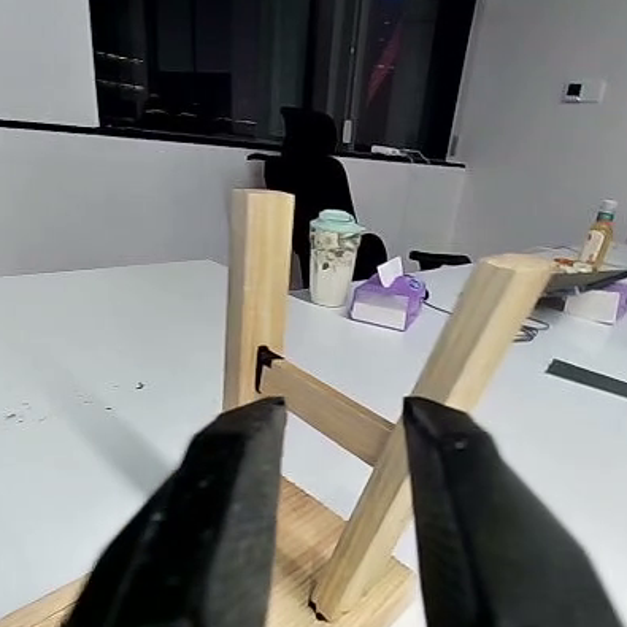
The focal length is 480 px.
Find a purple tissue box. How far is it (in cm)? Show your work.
Location: (391, 307)
Opposite edges: (356, 291), (420, 307)
Size in pixels = √((420 - 356)² + (307 - 291)²) = 66 px
Real size ≈ 10.4 cm
Distance = focal length × real size / size in pixels = 480 × 10.4 / 66 = 75.6 cm
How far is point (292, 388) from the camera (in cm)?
27.7
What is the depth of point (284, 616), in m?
0.265
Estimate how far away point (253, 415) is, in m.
0.087
